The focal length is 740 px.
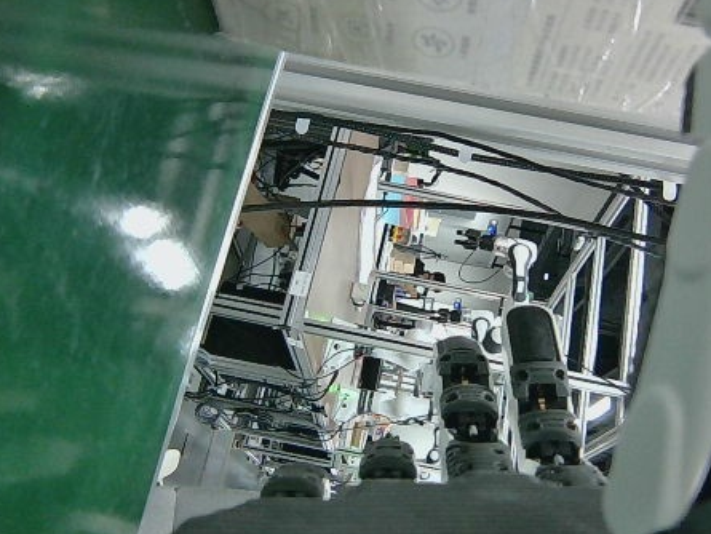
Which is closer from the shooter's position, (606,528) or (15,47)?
(606,528)

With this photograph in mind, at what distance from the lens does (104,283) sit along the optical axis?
174 mm

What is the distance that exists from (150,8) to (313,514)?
124 millimetres

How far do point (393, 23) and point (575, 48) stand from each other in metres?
0.045

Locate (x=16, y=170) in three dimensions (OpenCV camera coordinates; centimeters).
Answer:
(-5.5, -1.6, 12.5)

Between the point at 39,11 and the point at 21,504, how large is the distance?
9.6 cm

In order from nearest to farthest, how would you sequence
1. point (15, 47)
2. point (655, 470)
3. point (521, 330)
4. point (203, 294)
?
point (655, 470), point (15, 47), point (521, 330), point (203, 294)

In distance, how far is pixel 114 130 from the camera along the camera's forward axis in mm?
160

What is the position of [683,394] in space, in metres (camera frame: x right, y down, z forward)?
(0.030, 0.012, 0.067)

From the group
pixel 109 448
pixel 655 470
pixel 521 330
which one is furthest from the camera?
pixel 521 330

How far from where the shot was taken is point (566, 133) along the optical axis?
0.446m

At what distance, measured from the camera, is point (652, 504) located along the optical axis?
6.7 cm

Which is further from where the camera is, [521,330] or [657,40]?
[521,330]

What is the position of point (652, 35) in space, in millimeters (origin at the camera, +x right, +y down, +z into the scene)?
(65, -51, 160)

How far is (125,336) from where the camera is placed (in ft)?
0.639

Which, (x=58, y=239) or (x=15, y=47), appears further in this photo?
(x=58, y=239)

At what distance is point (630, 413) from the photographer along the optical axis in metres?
0.072

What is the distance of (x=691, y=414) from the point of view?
0.065 m

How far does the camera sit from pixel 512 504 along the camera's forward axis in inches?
3.49

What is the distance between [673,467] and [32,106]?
0.111 meters

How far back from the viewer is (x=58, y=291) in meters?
0.150

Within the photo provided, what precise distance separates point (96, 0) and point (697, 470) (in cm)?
12.7
